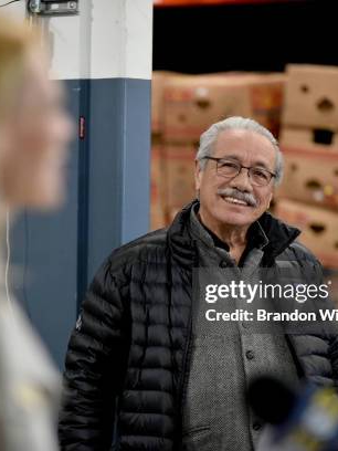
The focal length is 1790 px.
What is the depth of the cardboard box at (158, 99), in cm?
891.3
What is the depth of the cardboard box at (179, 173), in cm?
878.4
